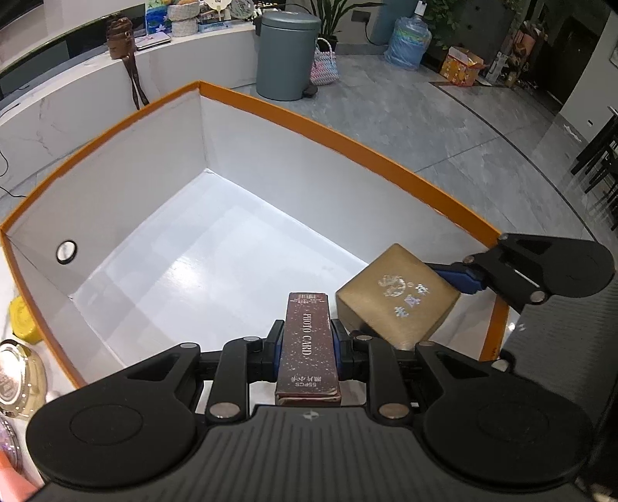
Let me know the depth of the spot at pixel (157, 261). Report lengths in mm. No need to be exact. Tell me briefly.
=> Close to 234 mm.
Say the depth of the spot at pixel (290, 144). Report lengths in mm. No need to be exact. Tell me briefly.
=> 213 mm from the camera.
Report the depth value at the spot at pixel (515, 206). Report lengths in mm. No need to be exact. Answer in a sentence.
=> Its depth is about 1040 mm.
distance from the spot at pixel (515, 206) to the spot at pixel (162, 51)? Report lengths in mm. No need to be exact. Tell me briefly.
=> ~1615 mm
